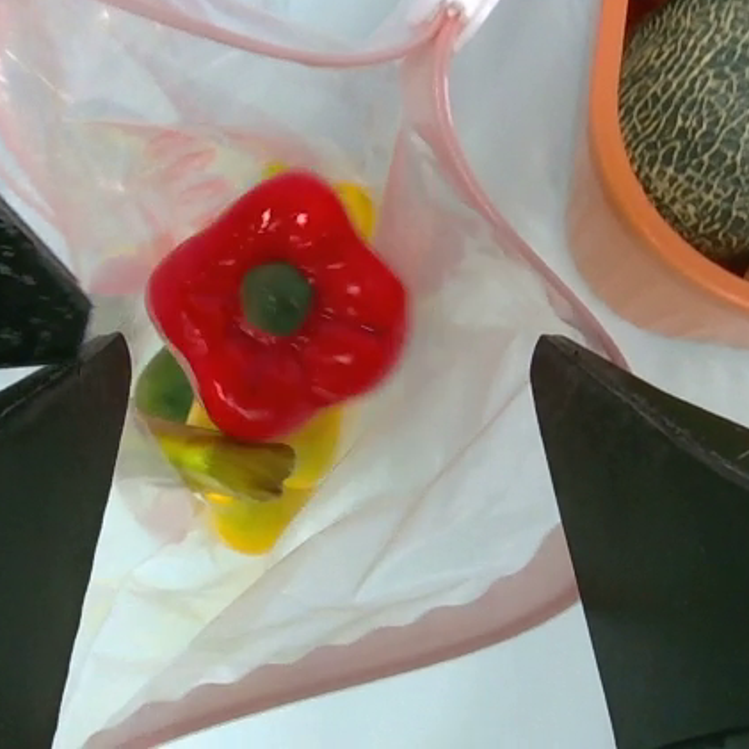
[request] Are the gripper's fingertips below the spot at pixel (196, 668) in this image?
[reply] Nope.
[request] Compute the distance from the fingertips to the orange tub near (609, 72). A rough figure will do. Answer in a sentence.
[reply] The distance separating the orange tub near (609, 72) from the fingertips is 7 inches.
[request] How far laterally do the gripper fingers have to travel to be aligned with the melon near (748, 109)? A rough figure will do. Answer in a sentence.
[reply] The lateral shift required before the jaws line up with the melon near (748, 109) is 6 inches to the right.
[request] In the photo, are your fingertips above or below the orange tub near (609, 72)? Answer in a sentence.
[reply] The fingertips appear below the orange tub near (609, 72) in the photo.
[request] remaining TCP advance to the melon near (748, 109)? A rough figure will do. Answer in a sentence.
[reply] For the fingertips to be even with the melon near (748, 109), the arm must advance 5 inches.
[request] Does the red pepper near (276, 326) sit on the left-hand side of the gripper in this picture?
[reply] yep
